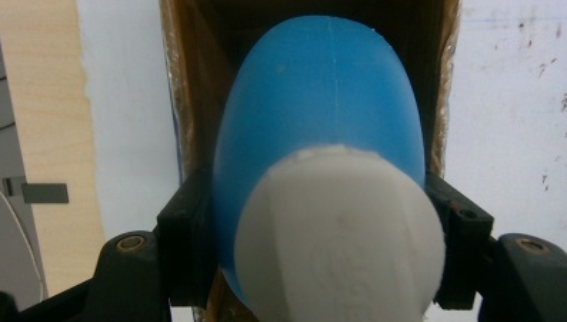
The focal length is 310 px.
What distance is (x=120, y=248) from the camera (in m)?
0.066

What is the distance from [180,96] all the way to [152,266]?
6.3 centimetres

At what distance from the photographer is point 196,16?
0.428 feet

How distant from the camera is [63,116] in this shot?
273 millimetres

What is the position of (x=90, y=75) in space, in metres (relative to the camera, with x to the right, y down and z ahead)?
(-0.158, -0.070, 0.249)

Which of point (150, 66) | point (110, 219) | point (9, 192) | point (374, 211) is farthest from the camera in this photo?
point (9, 192)

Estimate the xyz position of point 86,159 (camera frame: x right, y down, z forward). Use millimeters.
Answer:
(-182, -1, 281)

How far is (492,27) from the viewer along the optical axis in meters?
0.261

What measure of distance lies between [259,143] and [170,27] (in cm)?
6.4

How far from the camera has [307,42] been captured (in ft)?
0.242

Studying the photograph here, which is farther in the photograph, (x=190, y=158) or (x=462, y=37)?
(x=462, y=37)

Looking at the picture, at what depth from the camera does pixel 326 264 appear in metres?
0.052

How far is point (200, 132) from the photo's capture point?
11.4 cm

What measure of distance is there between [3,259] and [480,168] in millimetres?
1194

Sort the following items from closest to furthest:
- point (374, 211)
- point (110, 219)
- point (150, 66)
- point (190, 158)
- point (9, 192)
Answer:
point (374, 211), point (190, 158), point (150, 66), point (110, 219), point (9, 192)

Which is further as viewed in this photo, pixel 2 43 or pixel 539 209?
pixel 539 209

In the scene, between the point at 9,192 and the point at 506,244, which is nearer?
the point at 506,244

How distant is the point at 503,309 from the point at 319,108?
0.056 metres

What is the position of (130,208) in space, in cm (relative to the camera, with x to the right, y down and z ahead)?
(-14.1, 4.3, 28.0)

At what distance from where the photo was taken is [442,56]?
0.107 meters

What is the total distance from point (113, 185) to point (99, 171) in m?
0.017

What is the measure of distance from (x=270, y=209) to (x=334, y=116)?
2.4 centimetres

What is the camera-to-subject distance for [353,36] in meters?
0.076
